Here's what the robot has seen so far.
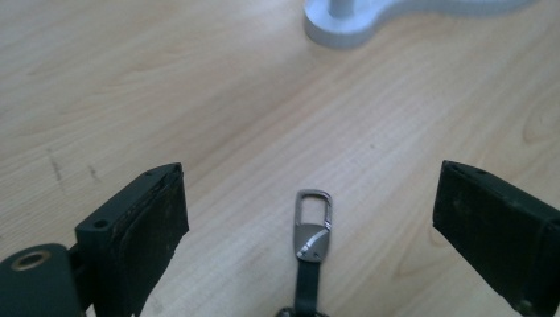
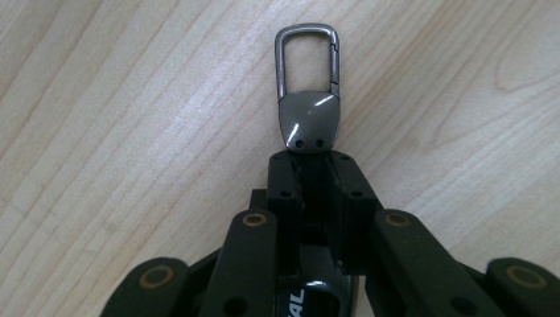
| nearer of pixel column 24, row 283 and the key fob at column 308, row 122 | key fob at column 308, row 122 |
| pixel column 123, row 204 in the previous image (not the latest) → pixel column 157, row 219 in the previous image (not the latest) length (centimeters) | 1.1 |
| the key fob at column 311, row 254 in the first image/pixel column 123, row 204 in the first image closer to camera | pixel column 123, row 204 in the first image |
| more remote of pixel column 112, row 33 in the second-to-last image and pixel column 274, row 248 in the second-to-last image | pixel column 112, row 33 in the second-to-last image |
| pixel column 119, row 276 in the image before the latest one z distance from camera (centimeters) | 6.1 |
